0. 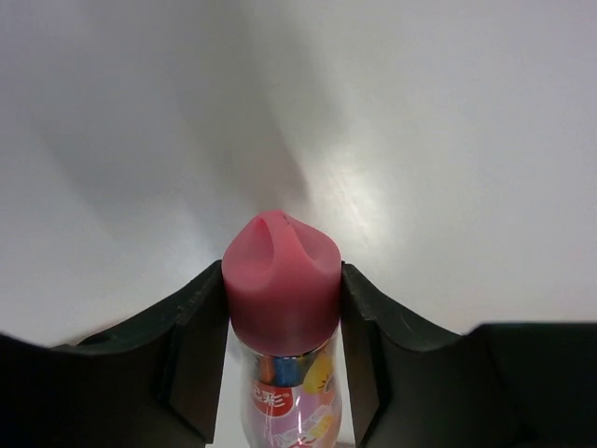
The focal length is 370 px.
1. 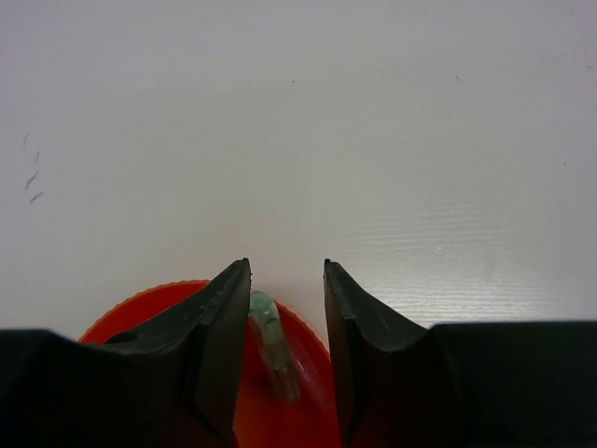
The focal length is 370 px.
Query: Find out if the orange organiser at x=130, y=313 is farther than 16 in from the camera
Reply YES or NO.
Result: NO
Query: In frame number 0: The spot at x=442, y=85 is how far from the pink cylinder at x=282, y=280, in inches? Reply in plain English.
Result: Around 4.8 in.
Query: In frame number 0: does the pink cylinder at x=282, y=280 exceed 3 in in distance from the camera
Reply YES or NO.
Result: YES
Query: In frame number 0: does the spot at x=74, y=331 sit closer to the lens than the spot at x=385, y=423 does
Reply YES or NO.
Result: NO
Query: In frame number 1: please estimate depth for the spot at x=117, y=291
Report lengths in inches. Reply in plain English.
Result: Somewhere near 10.8 in.
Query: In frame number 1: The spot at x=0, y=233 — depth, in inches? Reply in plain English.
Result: Around 11.7 in.
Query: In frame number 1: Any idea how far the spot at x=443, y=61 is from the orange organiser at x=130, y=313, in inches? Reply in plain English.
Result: 11.6 in or so.
